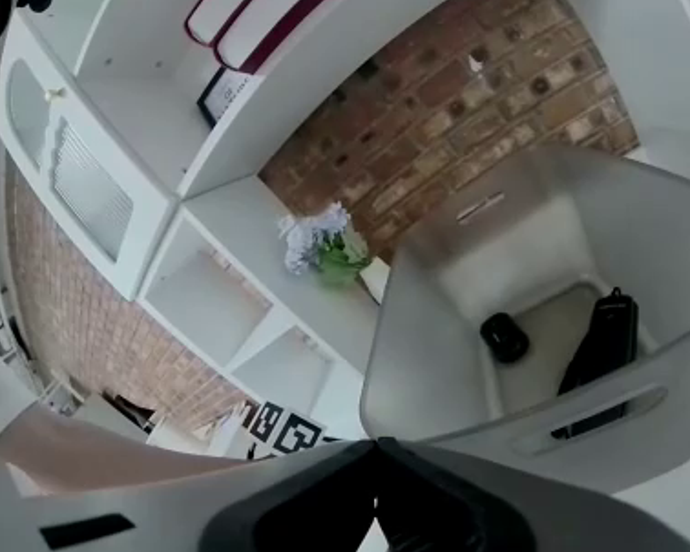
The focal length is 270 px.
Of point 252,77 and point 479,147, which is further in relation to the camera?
point 479,147

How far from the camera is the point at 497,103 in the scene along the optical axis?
1.523 feet

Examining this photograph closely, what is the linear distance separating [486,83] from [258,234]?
52.4 centimetres

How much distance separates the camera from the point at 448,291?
1.438 feet

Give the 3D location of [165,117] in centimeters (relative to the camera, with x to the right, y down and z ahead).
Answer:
(-33.9, -29.9, 45.0)

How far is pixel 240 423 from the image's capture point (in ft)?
3.617

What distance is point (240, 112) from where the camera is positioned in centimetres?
31.3

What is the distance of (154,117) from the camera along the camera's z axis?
429 mm

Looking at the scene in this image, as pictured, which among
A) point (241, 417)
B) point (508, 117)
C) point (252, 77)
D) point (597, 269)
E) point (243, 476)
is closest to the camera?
point (243, 476)

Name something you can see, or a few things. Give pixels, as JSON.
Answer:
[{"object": "box", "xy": [685, 311]}]

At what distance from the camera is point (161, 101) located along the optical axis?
1.519 ft

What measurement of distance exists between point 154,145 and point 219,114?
0.176 metres

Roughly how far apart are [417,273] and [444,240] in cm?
8.4

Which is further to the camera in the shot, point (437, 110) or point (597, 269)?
point (437, 110)

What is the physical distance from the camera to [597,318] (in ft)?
0.798

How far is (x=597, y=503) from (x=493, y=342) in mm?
389

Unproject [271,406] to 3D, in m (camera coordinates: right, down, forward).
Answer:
(-0.105, 0.177, 0.353)

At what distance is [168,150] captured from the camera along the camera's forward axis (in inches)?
16.55
